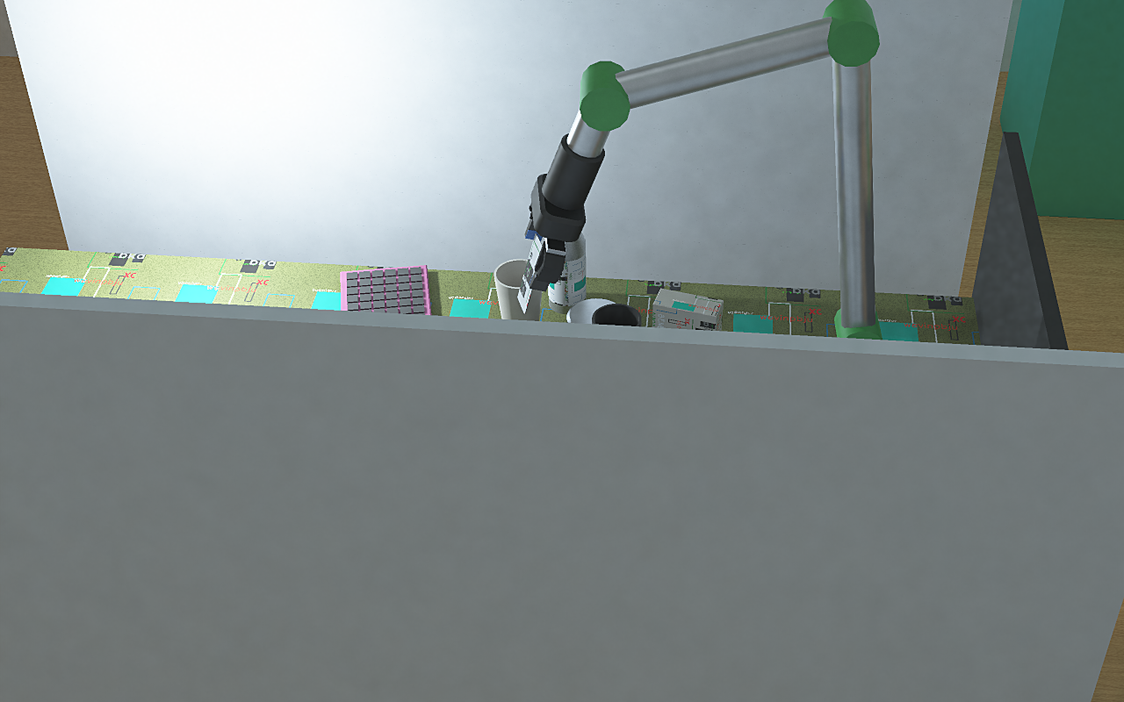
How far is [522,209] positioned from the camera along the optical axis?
99.83 inches

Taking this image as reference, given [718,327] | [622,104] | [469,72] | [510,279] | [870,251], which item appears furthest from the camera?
[469,72]

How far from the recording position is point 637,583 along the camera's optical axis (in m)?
1.542

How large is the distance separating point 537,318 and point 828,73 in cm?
57.6

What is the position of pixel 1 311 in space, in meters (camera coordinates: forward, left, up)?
(1.404, 0.504, 0.036)

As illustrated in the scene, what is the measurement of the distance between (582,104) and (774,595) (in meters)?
0.553

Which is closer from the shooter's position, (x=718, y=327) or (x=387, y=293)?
(x=718, y=327)

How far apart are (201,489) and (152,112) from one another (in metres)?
1.139

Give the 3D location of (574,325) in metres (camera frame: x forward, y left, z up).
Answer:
(1.367, -0.011, 0.023)

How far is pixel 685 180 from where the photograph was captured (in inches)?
97.17

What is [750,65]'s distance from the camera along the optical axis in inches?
65.12

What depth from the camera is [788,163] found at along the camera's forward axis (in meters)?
2.429

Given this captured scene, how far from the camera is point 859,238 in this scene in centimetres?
179.9

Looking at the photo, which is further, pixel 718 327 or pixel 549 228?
pixel 718 327

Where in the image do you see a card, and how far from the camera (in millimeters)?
[529, 274], 1875 millimeters

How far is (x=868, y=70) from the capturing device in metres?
1.673

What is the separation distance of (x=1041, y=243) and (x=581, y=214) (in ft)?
1.924

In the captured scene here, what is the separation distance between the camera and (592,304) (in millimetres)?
2234
